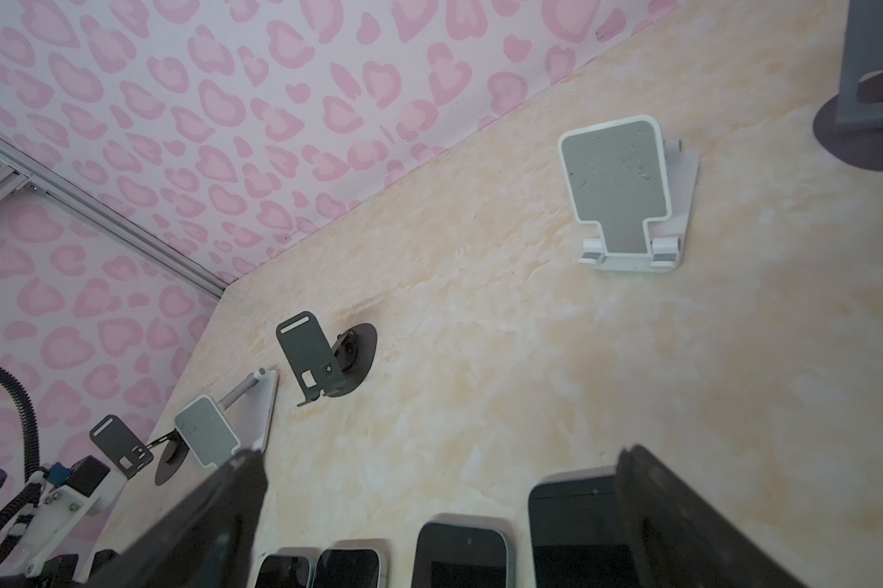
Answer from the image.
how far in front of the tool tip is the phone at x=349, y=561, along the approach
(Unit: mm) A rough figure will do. 93mm along the approach axis.
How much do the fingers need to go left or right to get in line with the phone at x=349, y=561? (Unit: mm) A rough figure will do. Maybe 64mm left.
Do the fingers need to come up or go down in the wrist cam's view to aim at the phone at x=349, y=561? Down, in its own frame.
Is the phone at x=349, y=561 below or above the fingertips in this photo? The phone at x=349, y=561 appears below the fingertips in the photo.
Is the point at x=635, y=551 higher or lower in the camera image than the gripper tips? In the camera image, the point at x=635, y=551 appears lower than the gripper tips.
